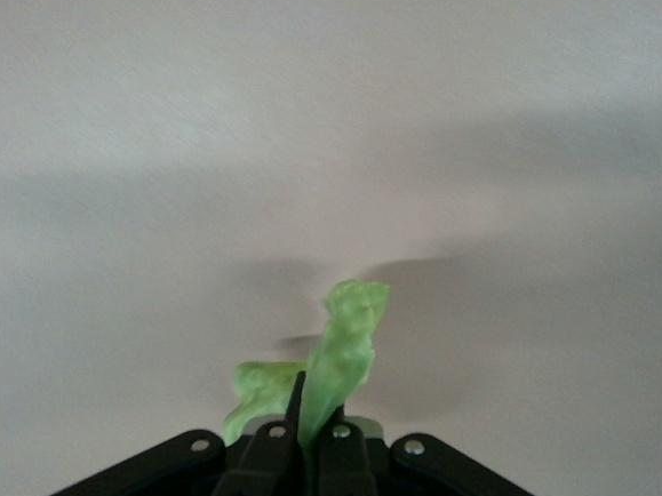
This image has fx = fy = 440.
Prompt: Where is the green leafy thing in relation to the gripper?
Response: It is held between the black fingers of the gripper.

Prompt: Which is farther away in this picture, pixel <253, 372> or pixel <440, 338>?
Response: Pixel <440, 338>

Prompt: How far does pixel <56, 329> lie from the point of view of this shot?
Response: 242mm

Prompt: How far away does the lettuce located at <327, 369> sit from the point where this was shot?
Response: 140mm

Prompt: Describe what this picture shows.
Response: A black gripper holds a crinkled, pale green leafy piece that looks like lettuce above a plain greyish-white surface.

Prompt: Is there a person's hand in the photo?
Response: No, there isn't.

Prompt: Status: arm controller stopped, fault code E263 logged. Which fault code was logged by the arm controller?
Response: E263

